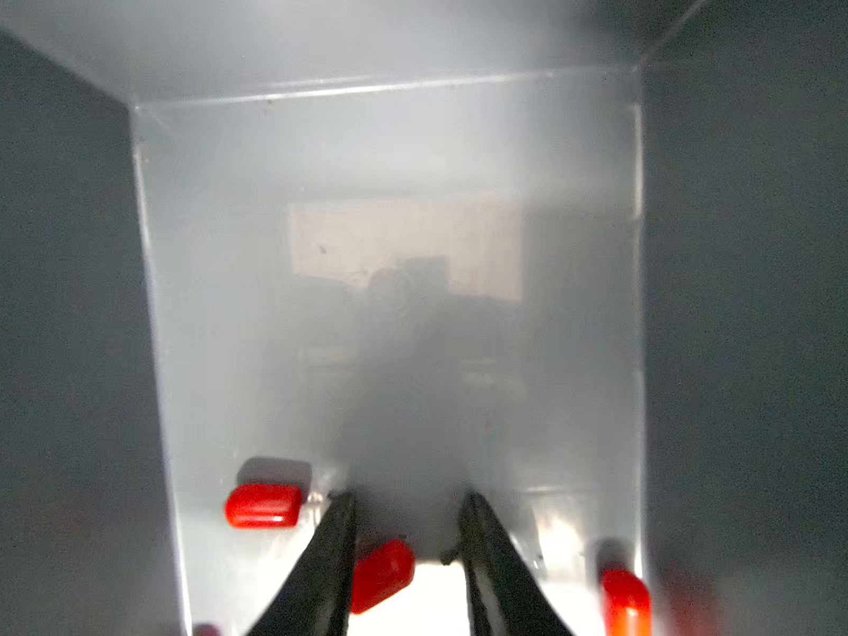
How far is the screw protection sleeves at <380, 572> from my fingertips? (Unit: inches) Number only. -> 0.6
